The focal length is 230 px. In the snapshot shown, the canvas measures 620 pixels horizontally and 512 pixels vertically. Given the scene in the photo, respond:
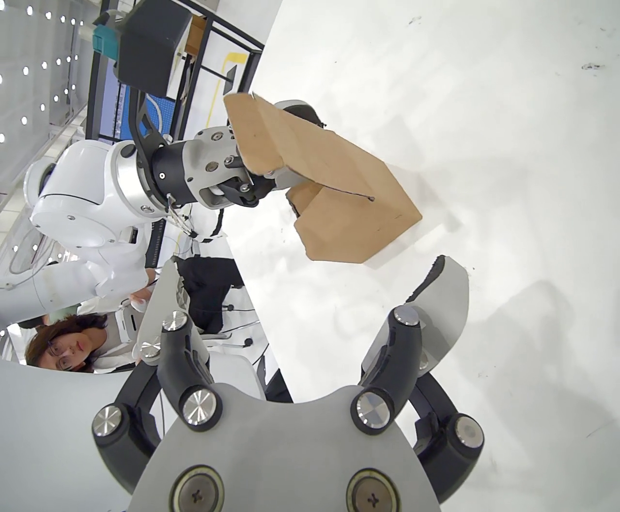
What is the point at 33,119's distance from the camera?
11.583 ft

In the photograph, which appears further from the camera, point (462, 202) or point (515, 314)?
point (462, 202)

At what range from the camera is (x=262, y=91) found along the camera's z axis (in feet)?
1.634

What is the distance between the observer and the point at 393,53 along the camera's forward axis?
24.2 cm

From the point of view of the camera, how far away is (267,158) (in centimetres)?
12.3

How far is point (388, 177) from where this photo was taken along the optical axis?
0.722 feet

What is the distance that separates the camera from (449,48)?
0.193 m

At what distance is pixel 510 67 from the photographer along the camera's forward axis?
0.156m

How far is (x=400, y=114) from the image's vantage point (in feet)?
0.766

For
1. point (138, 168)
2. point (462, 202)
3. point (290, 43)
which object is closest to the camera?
point (462, 202)

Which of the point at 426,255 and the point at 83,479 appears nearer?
the point at 426,255

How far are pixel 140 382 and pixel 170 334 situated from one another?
0.019 m

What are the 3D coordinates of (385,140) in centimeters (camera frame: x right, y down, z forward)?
(10.3, -12.0, 24.6)

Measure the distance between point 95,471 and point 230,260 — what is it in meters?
0.829

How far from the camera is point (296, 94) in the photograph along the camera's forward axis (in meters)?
0.393

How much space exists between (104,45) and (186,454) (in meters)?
0.193

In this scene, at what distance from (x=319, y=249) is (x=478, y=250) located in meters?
0.128

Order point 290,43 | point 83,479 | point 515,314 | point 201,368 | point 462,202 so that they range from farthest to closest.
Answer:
point 290,43
point 83,479
point 462,202
point 515,314
point 201,368

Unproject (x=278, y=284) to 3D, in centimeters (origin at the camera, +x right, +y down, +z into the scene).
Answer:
(-2.3, 5.8, 39.4)

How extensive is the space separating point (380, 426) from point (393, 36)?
0.355m

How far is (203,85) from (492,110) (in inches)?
161.16

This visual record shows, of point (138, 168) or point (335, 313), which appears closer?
point (138, 168)

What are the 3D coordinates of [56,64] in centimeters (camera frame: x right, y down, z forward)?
(-385.3, -311.4, 353.1)
